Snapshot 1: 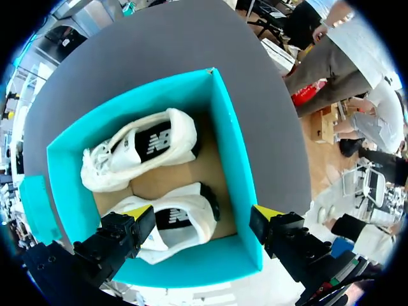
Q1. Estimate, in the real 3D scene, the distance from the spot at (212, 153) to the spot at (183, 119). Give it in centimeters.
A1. 12.7cm

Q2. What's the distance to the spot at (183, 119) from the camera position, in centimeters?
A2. 16.6cm

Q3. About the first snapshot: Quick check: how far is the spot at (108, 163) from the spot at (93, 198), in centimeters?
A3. 19.6cm

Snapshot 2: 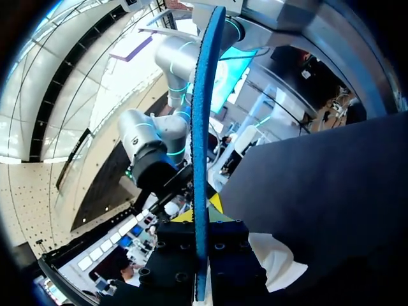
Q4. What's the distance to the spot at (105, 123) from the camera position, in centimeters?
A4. 432.5cm

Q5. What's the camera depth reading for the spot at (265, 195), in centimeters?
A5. 40.4cm

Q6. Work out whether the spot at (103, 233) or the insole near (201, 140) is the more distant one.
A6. the spot at (103, 233)

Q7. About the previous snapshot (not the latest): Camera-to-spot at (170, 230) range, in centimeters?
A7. 22.5cm

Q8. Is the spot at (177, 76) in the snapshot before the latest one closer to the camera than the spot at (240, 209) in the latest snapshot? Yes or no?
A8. yes

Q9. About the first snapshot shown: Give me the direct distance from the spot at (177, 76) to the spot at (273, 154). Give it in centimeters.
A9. 25.8cm

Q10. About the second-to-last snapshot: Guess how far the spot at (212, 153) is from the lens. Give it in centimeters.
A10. 27.7cm

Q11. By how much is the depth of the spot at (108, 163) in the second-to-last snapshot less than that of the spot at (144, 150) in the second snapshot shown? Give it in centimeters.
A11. 8.3cm

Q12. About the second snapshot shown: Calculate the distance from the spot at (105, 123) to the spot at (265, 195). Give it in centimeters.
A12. 590.2cm

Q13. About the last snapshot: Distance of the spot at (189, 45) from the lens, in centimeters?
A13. 28.7cm

